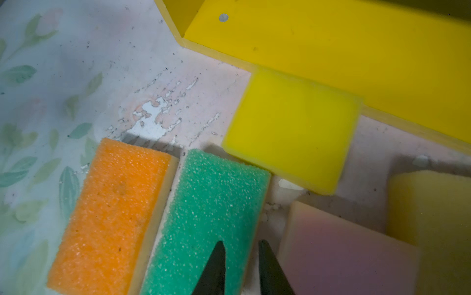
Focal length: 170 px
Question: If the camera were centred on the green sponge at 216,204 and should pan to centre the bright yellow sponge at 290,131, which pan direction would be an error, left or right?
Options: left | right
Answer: left

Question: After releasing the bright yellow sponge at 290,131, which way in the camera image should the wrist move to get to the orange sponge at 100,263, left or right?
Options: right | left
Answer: left

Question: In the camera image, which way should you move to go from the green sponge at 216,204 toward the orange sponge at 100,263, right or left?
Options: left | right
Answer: left

